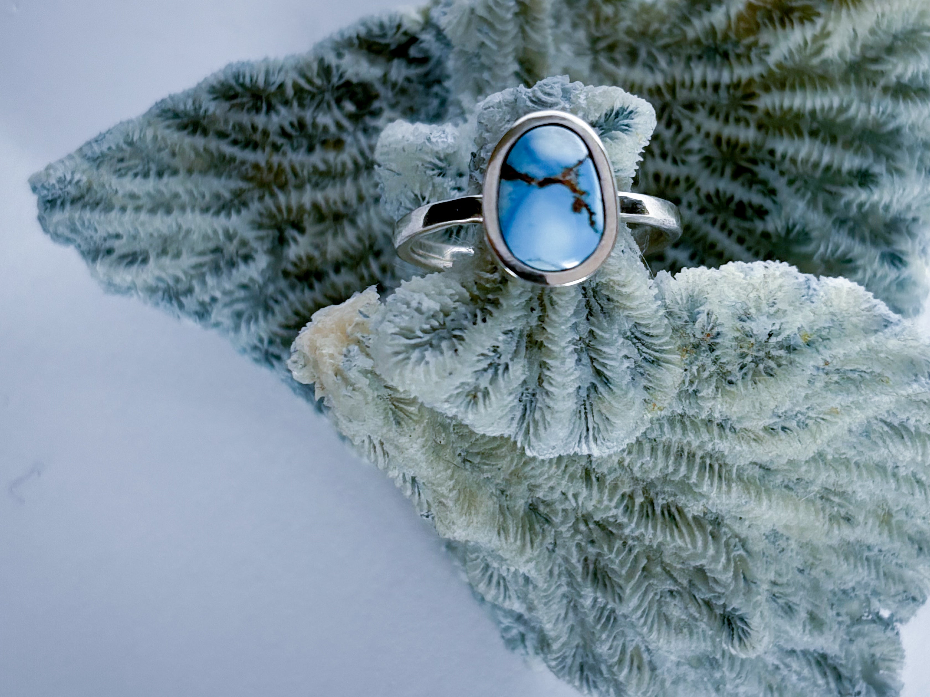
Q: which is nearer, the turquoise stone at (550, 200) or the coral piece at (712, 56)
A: The turquoise stone
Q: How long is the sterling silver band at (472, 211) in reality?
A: Approximately 20 mm
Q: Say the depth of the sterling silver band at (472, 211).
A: Approximately 148 mm
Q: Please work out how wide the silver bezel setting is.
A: Approximately 9 mm
